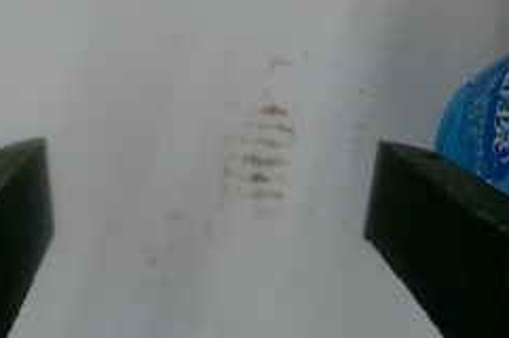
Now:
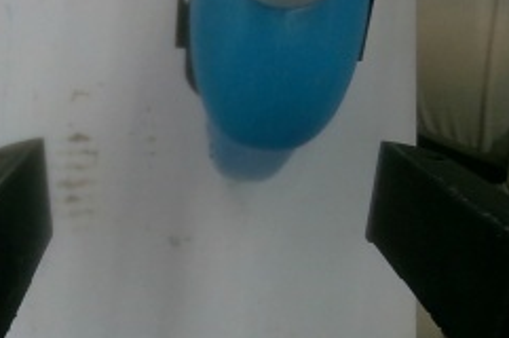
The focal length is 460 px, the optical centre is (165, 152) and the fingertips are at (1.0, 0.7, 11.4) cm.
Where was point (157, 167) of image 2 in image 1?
[364, 157]
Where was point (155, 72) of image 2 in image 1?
[373, 50]
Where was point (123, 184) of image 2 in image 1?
[321, 170]
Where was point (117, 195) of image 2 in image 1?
[312, 181]
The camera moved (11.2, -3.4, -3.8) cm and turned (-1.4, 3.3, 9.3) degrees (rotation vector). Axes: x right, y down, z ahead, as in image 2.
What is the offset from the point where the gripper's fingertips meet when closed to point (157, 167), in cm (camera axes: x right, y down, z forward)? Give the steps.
Match in image 1: (364, 157)
Lens distortion: small
Corrected for the turn = (364, 157) rotated by (1.4, -3.3, -9.3) degrees = (331, 116)
Disparity in x = 331 − 157 = 174 px
Pixels from centre = 331 − 165 = 166 px
Depth = (focal length × move right − pixels from centre × move ahead) / disparity = (460 × 11.2 − 166 × (-3.8)) / 174 = (5152 − (-630.8)) / 174 = 5782.8 / 174 = 33.2 cm
Right of the camera = (x − centre x) × depth / focal length = (157 − 165) × 33.2 / 460 = -0.6 cm
Down from the camera = (y − centre y) × depth / focal length = (167 − 152) × 33.2 / 460 = 1.1 cm
Offset = (right, down, depth) − fingertips = (-0.6, 1.1, 33.2) − (1.0, 0.7, 11.4) = (-1.6, 0.4, 21.8) cm
Would closing now pinch that exact spot? no
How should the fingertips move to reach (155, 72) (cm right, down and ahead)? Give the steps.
Match in image 1: (373, 50)
Lens distortion: small
Corrected for the turn = (373, 50) rotated by (1.4, -3.3, -9.3) degrees = (324, 11)
Disparity in x = 324 − 155 = 169 px
Pixels from centre = 324 − 165 = 159 px
Depth = (focal length × move right − pixels from centre × move ahead) / disparity = (460 × 11.2 − 159 × (-3.8)) / 169 = (5152 − (-604.2)) / 169 = 5756.2 / 169 = 34.1 cm
Right of the camera = (x − centre x) × depth / focal length = (155 − 165) × 34.1 / 460 = -0.7 cm
Down from the camera = (y − centre y) × depth / focal length = (72 − 152) × 34.1 / 460 = -5.9 cm
Offset = (right, down, depth) − fingertips = (-0.7, -5.9, 34.1) − (1.0, 0.7, 11.4) = (-1.7, -6.6, 22.7) cm
Would closing now pinch that exact spot? no
